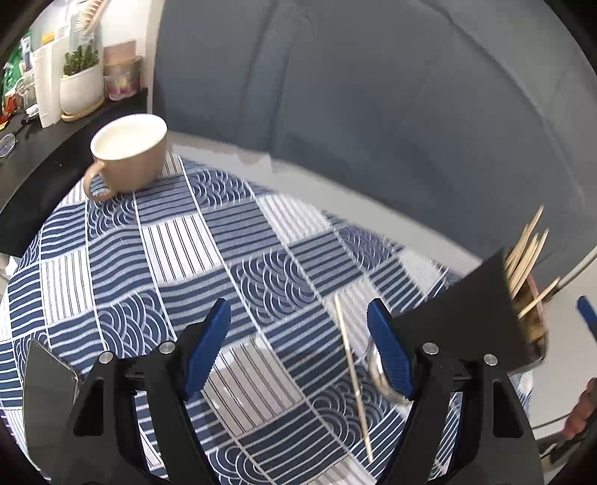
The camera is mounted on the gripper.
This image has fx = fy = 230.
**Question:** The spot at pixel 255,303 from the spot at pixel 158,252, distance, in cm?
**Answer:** 11.1 centimeters

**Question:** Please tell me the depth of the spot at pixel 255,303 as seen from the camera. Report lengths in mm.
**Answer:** 207 millimeters

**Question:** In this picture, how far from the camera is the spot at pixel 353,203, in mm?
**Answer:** 352 millimeters

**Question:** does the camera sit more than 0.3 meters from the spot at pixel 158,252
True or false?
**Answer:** false

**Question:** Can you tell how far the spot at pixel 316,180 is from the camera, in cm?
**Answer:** 35.6 centimeters

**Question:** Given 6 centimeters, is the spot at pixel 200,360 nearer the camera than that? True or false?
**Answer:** false

